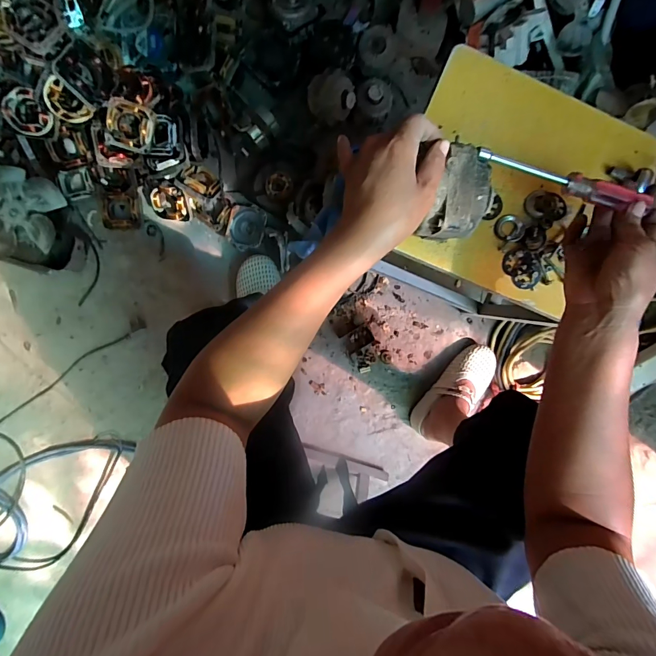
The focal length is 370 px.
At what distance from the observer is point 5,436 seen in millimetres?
839

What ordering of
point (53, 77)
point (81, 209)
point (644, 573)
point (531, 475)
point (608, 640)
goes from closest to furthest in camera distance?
point (608, 640)
point (531, 475)
point (53, 77)
point (81, 209)
point (644, 573)

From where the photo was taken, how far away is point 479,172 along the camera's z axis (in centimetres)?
35.1

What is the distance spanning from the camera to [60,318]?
32.53 inches

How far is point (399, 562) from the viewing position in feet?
0.951

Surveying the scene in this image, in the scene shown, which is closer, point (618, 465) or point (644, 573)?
point (618, 465)

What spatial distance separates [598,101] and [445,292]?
498 millimetres

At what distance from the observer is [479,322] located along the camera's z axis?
0.902 m

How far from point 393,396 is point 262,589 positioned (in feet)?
2.347

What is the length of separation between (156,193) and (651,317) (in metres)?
1.205

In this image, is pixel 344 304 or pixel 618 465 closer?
pixel 618 465

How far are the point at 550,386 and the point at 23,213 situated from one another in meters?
0.958

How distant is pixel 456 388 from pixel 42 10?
104.9cm

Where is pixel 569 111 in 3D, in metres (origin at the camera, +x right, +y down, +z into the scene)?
(0.274, -0.245, 0.424)

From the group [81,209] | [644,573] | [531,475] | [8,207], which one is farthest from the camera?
[644,573]

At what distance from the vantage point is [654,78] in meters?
0.720

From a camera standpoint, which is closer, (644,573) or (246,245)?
(246,245)

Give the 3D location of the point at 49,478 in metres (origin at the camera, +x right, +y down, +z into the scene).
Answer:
(-0.630, 0.341, 0.846)

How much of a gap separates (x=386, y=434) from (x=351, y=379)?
16.0 centimetres

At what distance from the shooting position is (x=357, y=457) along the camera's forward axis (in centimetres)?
87.2

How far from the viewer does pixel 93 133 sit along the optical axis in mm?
703

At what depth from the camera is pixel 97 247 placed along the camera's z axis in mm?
833

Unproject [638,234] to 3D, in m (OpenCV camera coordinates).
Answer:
(0.287, -0.086, 0.346)
